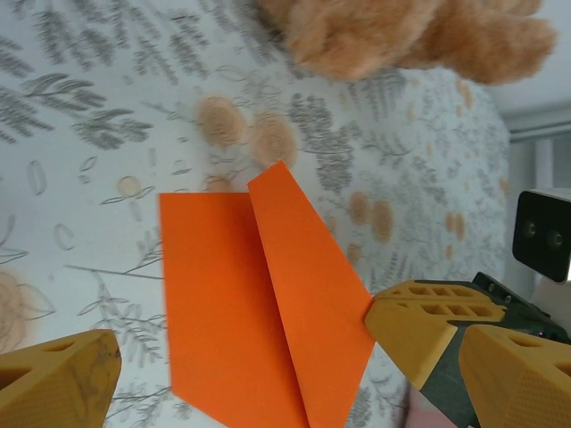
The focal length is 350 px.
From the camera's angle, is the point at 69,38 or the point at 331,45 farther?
the point at 331,45

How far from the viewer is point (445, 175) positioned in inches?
17.53

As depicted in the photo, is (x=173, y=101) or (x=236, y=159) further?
(x=236, y=159)

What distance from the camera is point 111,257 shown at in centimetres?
15.2

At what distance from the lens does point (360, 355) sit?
18.5 cm

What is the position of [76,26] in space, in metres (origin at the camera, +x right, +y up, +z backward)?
(-0.086, 0.078, -0.145)

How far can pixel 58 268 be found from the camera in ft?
0.452

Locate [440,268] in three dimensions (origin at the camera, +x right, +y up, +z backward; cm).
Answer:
(19.2, -6.6, -42.2)

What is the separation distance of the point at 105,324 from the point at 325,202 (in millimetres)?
166

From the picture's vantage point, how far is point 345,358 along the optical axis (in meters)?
0.185

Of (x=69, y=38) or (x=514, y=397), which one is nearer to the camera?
(x=514, y=397)

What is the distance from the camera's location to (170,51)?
17.6 cm

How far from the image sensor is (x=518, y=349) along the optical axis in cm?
7.4

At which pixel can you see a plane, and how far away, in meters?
(303,299), 0.177 meters

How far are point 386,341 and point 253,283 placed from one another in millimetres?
78

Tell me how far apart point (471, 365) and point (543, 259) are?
0.126 metres

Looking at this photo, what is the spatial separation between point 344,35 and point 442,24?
0.109m

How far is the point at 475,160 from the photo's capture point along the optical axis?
0.541 metres
